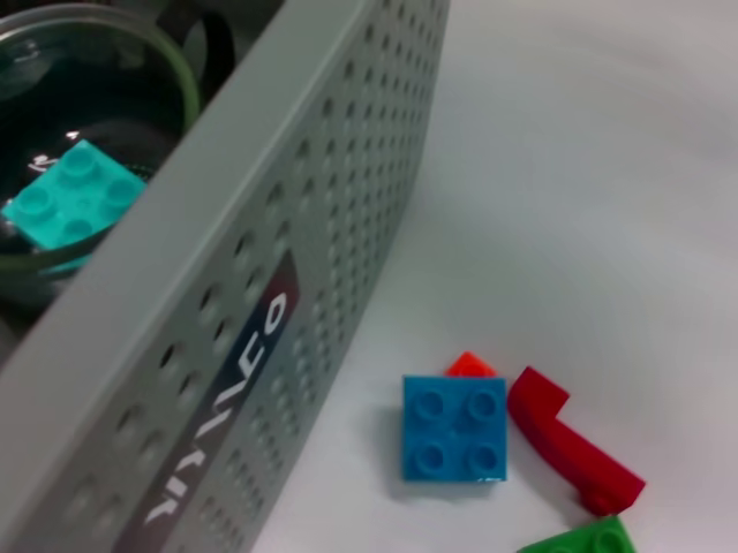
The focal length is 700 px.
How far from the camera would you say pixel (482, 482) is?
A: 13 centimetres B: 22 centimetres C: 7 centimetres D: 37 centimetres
B
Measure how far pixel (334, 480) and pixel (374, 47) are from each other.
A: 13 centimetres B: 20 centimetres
A
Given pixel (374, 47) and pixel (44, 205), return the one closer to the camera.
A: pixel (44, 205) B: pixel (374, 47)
B
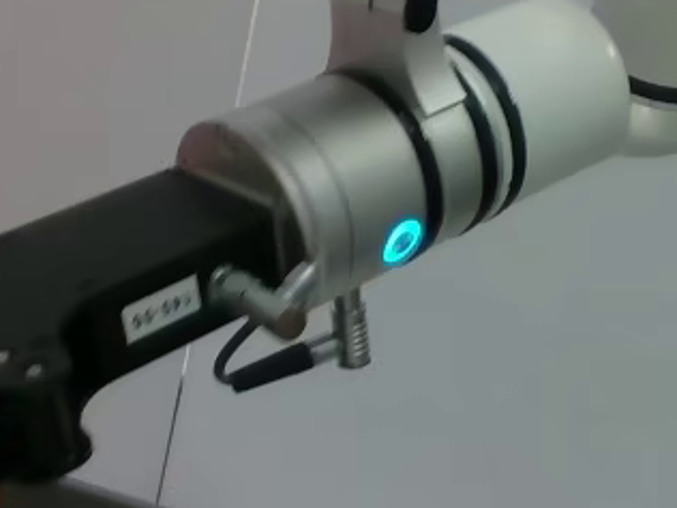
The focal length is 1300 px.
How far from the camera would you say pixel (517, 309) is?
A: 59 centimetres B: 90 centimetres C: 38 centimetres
B
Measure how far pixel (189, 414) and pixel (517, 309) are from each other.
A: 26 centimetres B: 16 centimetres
A
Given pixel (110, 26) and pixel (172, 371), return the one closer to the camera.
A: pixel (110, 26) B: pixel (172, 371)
A
